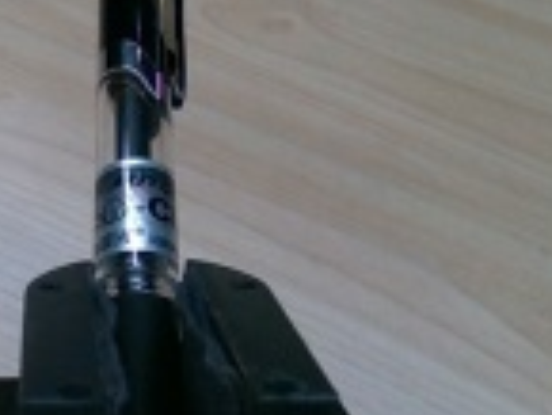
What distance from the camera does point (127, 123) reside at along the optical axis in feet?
0.332

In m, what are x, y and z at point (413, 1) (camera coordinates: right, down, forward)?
(0.040, -0.063, 0.279)

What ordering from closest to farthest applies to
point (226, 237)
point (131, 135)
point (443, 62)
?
1. point (131, 135)
2. point (226, 237)
3. point (443, 62)

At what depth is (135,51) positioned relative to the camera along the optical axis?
0.108m

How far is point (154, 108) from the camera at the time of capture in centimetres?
10.4

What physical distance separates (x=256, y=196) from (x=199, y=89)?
0.040 metres

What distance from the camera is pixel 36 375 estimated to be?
0.074m

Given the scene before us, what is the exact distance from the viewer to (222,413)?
0.078 m

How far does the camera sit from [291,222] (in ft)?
0.730

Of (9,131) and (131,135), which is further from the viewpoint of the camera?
(9,131)

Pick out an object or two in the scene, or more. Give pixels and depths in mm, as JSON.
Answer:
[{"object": "black pen", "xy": [142, 43], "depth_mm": 109}]

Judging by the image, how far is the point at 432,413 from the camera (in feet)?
0.652

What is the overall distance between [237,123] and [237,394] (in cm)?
16.7

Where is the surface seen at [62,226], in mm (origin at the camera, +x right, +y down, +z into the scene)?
(-55, 5, 209)

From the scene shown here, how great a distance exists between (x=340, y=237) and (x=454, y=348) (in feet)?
0.125

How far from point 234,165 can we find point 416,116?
0.183ft

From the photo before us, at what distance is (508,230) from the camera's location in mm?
233

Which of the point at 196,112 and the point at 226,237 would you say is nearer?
the point at 226,237
